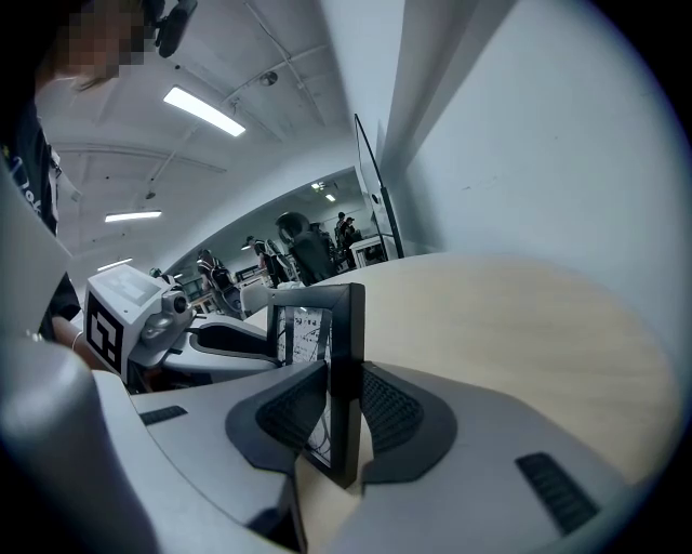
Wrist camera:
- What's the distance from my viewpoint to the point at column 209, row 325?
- Depth: 0.14m.
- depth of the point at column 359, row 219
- That's 4.13m.
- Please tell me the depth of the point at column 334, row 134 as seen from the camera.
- About 2.37m.
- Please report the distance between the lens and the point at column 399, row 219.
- Maybe 2.04m.
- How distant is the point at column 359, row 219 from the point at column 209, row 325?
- About 4.35m, straight-line.
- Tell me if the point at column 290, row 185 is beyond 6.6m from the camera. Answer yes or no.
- No.
